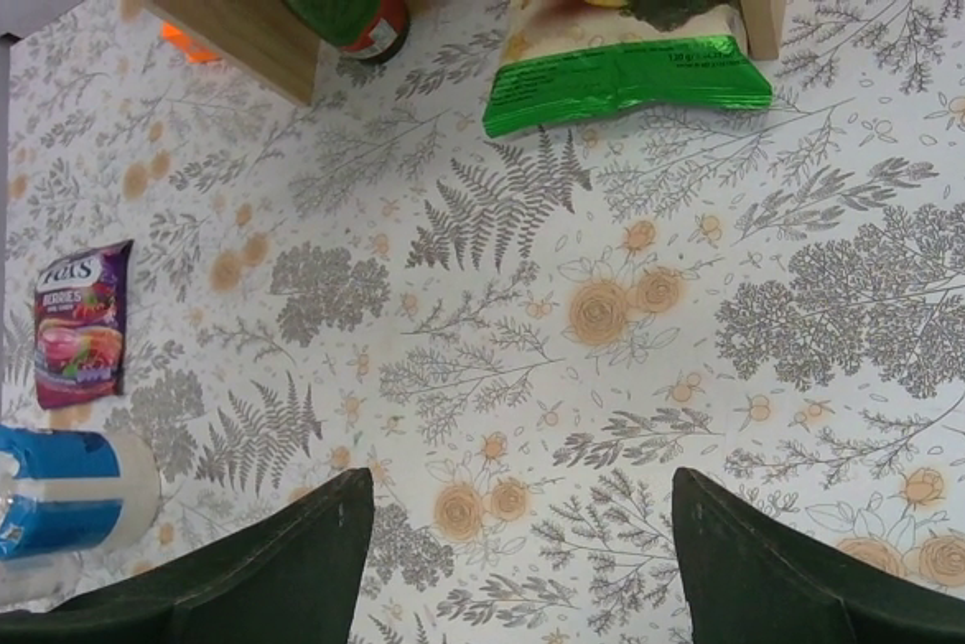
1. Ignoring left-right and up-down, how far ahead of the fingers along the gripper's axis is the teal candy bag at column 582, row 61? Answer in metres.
The teal candy bag at column 582, row 61: 0.316 metres.
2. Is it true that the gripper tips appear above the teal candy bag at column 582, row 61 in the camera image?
No.
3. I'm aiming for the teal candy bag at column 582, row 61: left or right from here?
It's right for the teal candy bag at column 582, row 61.
